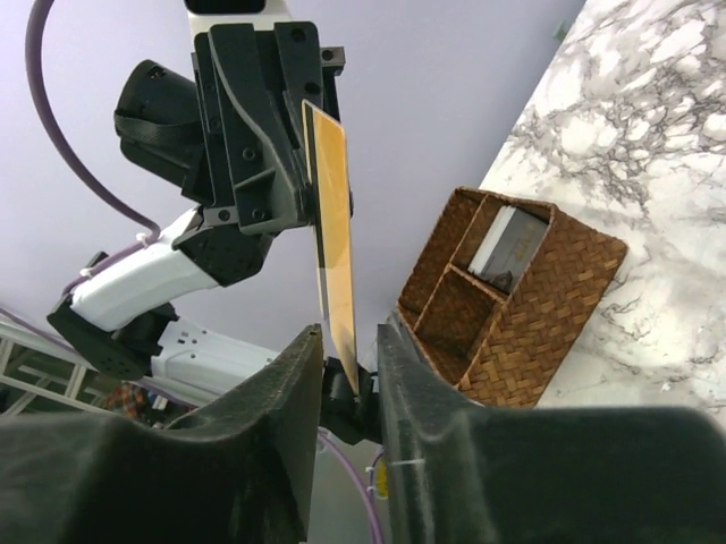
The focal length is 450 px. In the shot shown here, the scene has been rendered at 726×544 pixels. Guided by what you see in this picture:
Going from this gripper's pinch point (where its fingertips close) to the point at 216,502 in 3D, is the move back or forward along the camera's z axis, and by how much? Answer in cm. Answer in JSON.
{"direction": "back", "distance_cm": 9.5}

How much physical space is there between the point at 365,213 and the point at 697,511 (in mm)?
774

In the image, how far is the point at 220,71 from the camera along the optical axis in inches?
8.06

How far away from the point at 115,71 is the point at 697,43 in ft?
2.416

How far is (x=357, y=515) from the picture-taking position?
624mm

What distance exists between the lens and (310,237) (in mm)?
792

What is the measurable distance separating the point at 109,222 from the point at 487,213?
2.017ft

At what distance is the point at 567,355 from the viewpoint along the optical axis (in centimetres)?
40.0

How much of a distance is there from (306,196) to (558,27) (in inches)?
29.60

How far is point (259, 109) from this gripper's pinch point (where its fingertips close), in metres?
0.110

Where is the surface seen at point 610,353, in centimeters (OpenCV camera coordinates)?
(19.8, 6.3, 35.7)

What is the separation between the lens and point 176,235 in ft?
1.234

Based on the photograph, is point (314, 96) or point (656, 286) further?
point (656, 286)

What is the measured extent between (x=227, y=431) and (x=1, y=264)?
916 mm

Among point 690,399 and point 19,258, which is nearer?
point 690,399

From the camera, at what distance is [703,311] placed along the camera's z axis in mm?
301

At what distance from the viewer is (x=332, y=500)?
0.714 m

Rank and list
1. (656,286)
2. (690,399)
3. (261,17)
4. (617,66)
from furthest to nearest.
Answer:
(617,66)
(656,286)
(690,399)
(261,17)

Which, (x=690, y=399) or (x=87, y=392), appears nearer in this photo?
(x=690, y=399)

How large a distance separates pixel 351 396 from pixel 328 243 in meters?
0.413

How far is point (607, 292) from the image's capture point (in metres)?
0.387

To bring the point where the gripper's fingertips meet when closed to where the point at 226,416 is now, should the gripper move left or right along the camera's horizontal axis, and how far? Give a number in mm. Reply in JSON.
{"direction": "left", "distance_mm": 18}

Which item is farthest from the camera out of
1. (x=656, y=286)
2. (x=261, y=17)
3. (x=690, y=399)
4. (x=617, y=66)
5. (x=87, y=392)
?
(x=87, y=392)

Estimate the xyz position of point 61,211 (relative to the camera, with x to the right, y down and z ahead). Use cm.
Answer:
(-50.5, -10.6, 72.9)

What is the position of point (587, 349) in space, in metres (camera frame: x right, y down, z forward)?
(0.190, 0.064, 0.382)

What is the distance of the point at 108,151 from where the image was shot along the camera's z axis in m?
0.699

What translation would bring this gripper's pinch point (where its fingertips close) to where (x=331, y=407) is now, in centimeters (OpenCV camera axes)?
(-3.5, 13.7, 37.6)
